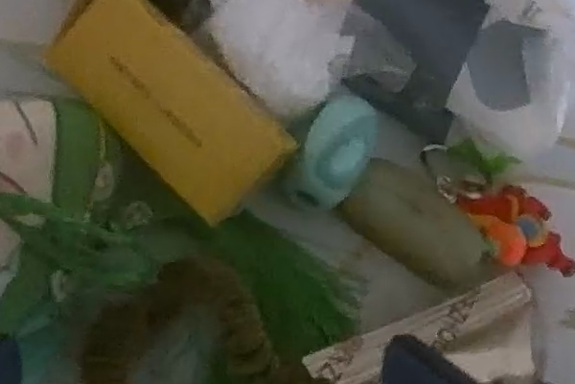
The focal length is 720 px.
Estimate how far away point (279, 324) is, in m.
0.199
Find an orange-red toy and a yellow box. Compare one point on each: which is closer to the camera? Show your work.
Orange-red toy: pixel (508, 215), depth ≈ 23.0 cm
Yellow box: pixel (167, 99), depth ≈ 19.0 cm
Compare the depths: 19.0 < 23.0
Closer to the camera: yellow box
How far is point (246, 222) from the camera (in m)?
0.213
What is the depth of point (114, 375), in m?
0.181
